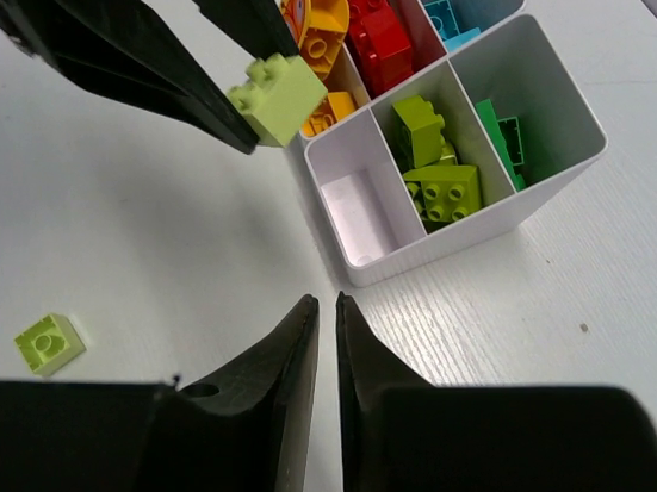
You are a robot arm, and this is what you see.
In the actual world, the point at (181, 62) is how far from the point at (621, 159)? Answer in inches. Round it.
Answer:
14
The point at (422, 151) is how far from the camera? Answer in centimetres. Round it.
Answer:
30
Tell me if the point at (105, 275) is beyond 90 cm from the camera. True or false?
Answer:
false
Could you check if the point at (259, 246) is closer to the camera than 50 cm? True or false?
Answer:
true
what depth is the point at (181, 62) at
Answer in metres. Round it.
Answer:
0.16
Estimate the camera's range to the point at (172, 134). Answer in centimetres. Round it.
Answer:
41
